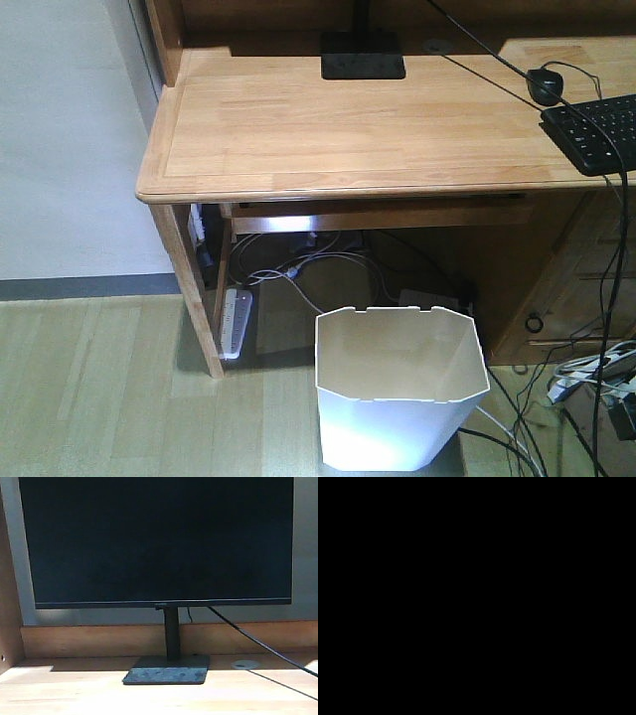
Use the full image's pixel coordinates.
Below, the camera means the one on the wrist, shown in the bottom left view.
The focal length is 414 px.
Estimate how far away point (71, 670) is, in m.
0.96
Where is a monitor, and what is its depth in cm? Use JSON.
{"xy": [154, 536], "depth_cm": 83.2}
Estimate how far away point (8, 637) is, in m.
0.98
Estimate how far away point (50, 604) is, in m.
0.87
